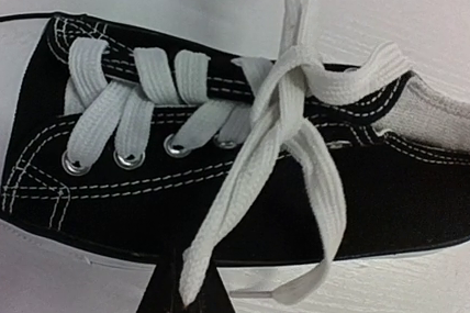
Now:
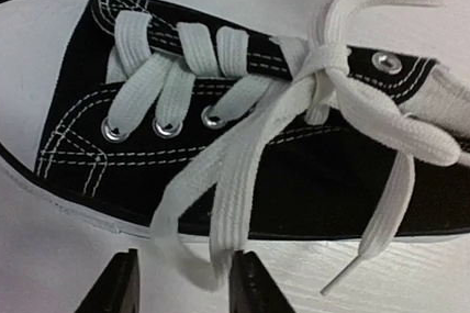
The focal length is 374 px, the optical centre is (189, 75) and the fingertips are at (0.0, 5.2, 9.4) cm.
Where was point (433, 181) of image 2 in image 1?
[415, 197]
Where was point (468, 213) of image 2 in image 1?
[453, 226]
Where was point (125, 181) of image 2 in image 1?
[90, 214]
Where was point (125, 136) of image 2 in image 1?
[87, 169]
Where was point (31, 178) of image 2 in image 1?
out of view
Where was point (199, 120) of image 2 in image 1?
[162, 149]
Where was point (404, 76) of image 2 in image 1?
[377, 93]
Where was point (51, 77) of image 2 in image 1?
[9, 110]
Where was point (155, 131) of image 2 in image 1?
[117, 162]
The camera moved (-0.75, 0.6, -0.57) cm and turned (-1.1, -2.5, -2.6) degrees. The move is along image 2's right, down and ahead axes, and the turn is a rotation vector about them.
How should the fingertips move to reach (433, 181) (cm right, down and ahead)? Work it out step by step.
Match in image 1: (415, 197)
Lens distortion: too large to triangulate
Estimated depth ≈ 11.5 cm
Right of the camera ≈ 9.1 cm
Down from the camera ≈ 3.9 cm
Offset = (right, down, depth) − fingertips = (9.1, 3.9, 11.5) − (0.0, 5.2, 9.4) = (9.1, -1.3, 2.1) cm
Would closing now pinch that exact spot? no
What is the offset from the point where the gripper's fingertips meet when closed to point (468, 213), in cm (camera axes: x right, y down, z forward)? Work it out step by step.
Match in image 1: (453, 226)
Lens distortion: too large to triangulate
Estimated depth ≈ 11.4 cm
Right of the camera ≈ 11.2 cm
Down from the camera ≈ 5.5 cm
Offset = (right, down, depth) − fingertips = (11.2, 5.5, 11.4) − (0.0, 5.2, 9.4) = (11.2, 0.3, 2.0) cm
Would closing now pinch that exact spot? no
